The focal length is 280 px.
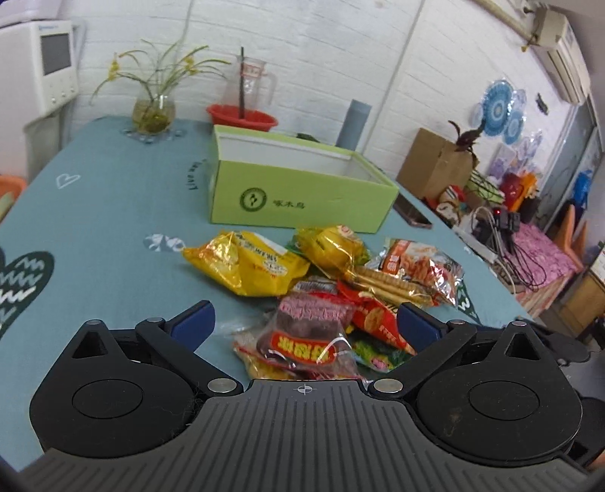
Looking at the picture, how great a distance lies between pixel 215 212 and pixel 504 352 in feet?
1.122

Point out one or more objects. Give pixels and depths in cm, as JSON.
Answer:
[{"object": "teal patterned tablecloth", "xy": [114, 212], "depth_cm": 31.1}, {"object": "green packet", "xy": [378, 354], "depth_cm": 23.6}, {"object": "smaller yellow packet", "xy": [333, 248], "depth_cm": 28.7}, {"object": "dark phone", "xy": [412, 216], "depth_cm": 59.6}, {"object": "silver-edged orange packet", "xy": [420, 265], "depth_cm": 30.9}, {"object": "gold foil packet", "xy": [246, 263], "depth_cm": 26.6}]

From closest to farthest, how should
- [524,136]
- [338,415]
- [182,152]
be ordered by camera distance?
[338,415]
[182,152]
[524,136]

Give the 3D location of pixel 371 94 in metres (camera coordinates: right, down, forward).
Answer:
(0.215, -0.485, 0.851)

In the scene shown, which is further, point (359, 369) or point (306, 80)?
point (306, 80)

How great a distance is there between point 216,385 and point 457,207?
3.472 ft

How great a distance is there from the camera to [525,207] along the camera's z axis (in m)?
1.576

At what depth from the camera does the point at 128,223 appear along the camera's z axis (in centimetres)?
30.3

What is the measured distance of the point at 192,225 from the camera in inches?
13.47

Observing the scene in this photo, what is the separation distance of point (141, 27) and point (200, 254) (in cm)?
67.1

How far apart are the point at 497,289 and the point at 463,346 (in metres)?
0.527

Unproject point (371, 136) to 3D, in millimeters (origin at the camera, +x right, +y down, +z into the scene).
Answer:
(229, -363, 955)

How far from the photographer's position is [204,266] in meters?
0.261

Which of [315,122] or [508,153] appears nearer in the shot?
[315,122]

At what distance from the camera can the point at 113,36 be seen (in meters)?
0.447

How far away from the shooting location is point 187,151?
52.1 cm

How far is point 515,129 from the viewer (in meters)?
1.203

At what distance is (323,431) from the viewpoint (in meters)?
0.047
